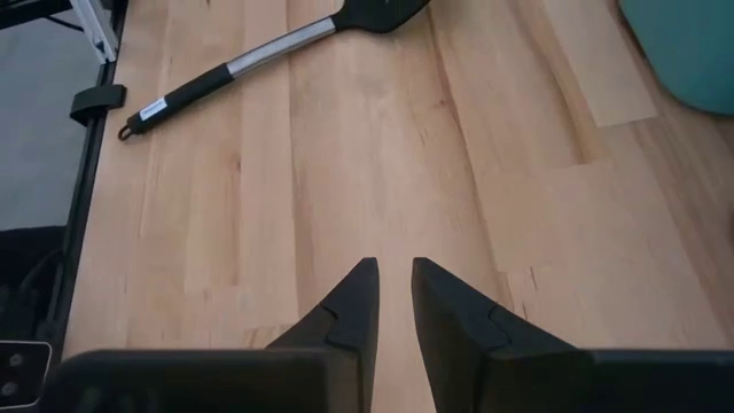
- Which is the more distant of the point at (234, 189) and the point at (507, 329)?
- the point at (234, 189)
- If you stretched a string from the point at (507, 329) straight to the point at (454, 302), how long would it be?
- 1.3 cm
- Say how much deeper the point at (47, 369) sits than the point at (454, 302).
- 19.5 cm
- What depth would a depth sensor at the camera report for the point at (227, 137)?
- 33.1 cm
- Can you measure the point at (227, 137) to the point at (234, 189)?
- 5.5 cm
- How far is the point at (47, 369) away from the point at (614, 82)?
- 47.0 cm
